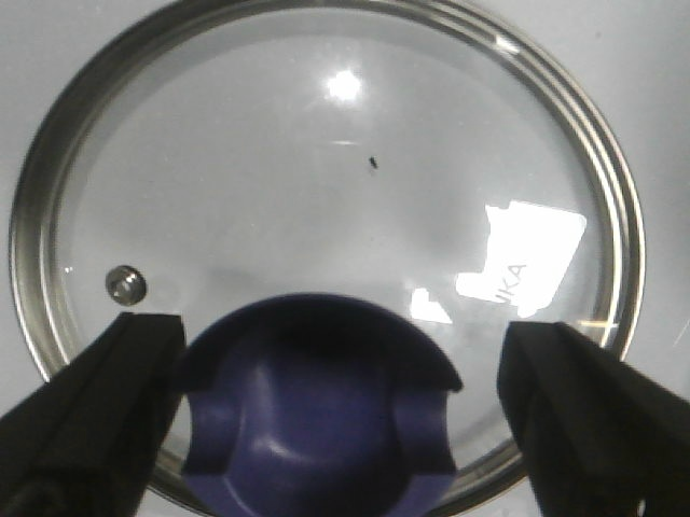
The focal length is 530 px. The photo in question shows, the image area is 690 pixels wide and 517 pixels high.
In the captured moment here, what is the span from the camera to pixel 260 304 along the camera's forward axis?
0.097 metres

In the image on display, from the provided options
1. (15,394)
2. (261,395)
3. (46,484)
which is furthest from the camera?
(15,394)

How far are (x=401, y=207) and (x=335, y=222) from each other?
0.019 metres

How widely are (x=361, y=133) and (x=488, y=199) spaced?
0.130 feet

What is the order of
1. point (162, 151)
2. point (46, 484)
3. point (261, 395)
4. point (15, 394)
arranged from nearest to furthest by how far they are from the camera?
point (46, 484), point (261, 395), point (162, 151), point (15, 394)

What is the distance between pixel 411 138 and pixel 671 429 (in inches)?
3.51

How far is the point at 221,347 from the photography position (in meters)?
0.103

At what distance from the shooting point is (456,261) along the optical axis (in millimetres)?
152

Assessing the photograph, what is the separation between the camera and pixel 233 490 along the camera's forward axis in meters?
0.109

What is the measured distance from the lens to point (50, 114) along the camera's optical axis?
135mm

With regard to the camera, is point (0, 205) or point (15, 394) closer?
point (0, 205)

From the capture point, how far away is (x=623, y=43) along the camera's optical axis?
0.130 metres

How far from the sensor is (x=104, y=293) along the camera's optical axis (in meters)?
0.156

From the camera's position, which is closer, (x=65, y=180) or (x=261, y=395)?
(x=261, y=395)

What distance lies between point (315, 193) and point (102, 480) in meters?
0.090

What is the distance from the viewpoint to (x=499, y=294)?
0.511ft

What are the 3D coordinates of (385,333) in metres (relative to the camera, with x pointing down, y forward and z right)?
(0.019, 0.100, 0.007)

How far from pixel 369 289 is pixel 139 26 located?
91 millimetres

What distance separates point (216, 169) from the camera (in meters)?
0.143

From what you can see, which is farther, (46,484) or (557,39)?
(557,39)

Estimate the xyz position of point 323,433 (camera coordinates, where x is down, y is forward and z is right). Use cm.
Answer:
(4.3, 11.6, -0.5)

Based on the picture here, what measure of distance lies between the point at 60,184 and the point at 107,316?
41 mm

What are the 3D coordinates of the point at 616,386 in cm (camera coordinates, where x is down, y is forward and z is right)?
(2.3, 8.3, 4.2)
